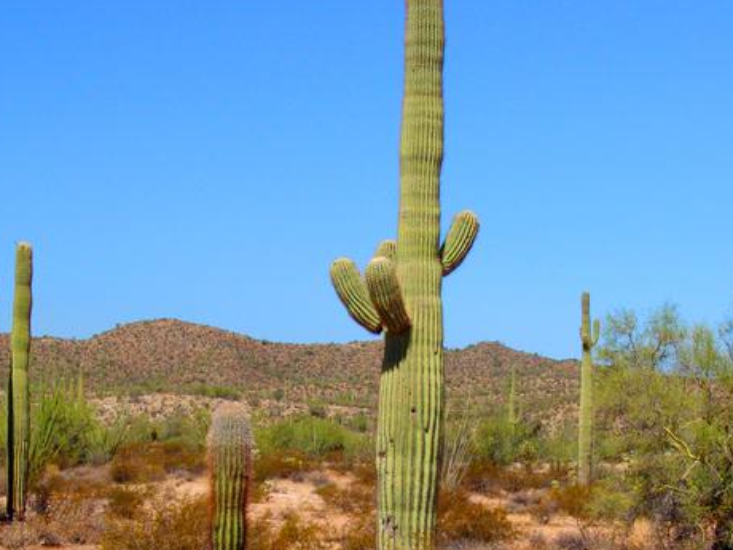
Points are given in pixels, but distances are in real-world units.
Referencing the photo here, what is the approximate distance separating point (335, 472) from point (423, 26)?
2205cm

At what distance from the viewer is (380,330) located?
880cm

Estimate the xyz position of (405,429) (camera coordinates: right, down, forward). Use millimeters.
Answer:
(266, 1055, 8412)

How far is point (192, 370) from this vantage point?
228 feet

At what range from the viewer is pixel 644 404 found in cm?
1882

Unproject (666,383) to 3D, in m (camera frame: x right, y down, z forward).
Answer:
(4.56, 1.65, 18.88)

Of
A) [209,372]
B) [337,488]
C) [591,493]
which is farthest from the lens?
[209,372]

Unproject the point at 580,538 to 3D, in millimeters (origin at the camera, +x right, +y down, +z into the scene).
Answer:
(3252, 3991, 18692)

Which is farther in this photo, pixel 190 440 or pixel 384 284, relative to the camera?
pixel 190 440

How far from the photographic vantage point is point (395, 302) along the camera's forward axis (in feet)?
27.3

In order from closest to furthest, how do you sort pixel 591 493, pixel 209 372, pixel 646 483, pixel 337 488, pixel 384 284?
1. pixel 384 284
2. pixel 646 483
3. pixel 591 493
4. pixel 337 488
5. pixel 209 372

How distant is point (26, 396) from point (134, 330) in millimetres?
58607

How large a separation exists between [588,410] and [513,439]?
9.02 m

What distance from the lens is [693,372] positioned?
746 inches

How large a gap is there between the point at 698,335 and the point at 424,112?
1116 centimetres

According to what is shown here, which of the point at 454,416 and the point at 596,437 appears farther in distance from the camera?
the point at 454,416

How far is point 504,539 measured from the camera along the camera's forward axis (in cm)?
1857

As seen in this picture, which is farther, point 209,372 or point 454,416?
point 209,372

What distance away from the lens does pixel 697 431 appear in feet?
53.1

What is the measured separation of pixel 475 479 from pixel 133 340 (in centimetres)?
4967

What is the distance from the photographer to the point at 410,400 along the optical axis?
8.42 metres

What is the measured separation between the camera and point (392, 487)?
27.3ft

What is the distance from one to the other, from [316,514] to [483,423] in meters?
14.1
